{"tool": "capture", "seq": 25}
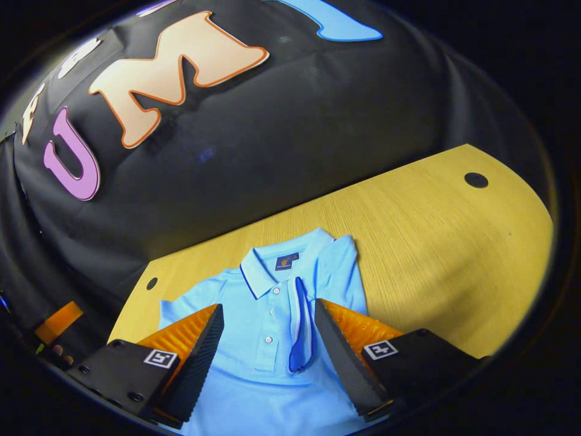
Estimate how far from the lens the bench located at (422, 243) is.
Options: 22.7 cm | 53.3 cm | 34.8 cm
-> 22.7 cm
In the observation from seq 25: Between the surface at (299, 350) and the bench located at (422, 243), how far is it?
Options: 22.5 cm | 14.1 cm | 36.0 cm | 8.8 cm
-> 22.5 cm
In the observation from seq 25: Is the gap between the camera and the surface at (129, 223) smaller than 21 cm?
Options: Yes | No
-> No
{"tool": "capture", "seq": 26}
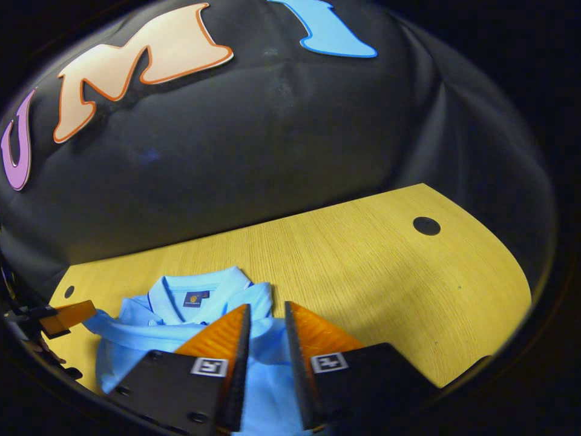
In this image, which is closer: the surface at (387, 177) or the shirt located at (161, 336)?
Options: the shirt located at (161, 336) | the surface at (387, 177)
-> the shirt located at (161, 336)
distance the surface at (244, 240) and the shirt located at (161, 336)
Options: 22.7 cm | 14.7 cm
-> 22.7 cm
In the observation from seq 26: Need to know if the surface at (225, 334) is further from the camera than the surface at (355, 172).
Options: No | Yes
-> No
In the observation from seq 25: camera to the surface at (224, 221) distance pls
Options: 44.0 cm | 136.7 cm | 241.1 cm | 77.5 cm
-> 44.0 cm
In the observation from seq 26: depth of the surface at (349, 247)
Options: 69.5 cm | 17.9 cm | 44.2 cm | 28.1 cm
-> 28.1 cm
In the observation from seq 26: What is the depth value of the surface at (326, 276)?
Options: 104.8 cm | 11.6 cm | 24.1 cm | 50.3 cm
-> 24.1 cm
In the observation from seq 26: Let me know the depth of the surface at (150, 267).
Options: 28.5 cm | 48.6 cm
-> 28.5 cm
